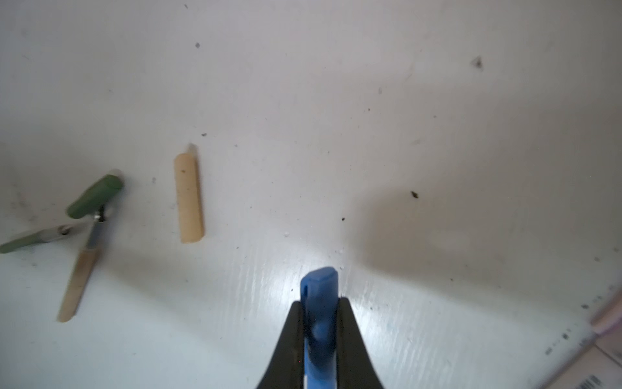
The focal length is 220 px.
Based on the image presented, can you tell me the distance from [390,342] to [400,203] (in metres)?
0.076

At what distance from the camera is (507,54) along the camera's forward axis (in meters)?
0.103

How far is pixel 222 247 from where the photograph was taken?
0.502 feet

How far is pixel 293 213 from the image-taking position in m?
0.137

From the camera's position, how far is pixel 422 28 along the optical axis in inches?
4.44

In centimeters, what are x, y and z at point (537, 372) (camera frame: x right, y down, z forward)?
(10.7, 8.4, 10.6)

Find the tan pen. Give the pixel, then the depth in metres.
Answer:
[78, 283], 0.191 metres

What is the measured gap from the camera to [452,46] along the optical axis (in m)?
0.109

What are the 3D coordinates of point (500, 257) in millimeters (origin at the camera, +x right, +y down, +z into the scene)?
(90, 32, 108)

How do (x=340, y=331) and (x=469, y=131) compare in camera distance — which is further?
(x=469, y=131)

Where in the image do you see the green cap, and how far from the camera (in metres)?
(96, 197), 0.173 metres

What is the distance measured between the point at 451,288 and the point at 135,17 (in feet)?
0.907

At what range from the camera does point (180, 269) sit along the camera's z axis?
0.165 metres

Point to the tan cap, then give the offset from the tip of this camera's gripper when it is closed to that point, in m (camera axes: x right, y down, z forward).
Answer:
(188, 198), offset (-0.088, -0.044, 0.053)

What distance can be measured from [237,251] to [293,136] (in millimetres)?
83

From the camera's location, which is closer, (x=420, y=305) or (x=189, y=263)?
(x=420, y=305)

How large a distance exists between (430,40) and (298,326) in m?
0.138

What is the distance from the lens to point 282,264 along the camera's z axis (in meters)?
0.141

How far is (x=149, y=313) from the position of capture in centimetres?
17.7

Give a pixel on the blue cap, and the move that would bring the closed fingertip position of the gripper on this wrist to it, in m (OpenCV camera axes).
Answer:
(320,286), offset (0.002, -0.014, -0.008)

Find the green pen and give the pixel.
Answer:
(30,239)

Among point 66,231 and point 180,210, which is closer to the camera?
point 180,210
